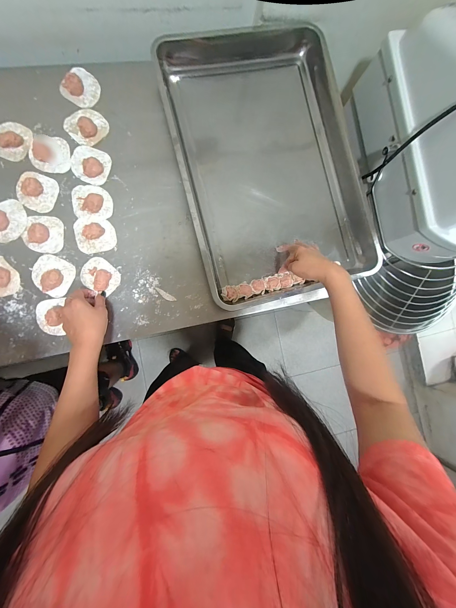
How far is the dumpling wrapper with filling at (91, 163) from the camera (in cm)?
47.8
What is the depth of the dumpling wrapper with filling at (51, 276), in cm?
45.7
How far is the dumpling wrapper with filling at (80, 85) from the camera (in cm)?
48.2
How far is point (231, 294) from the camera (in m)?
0.48
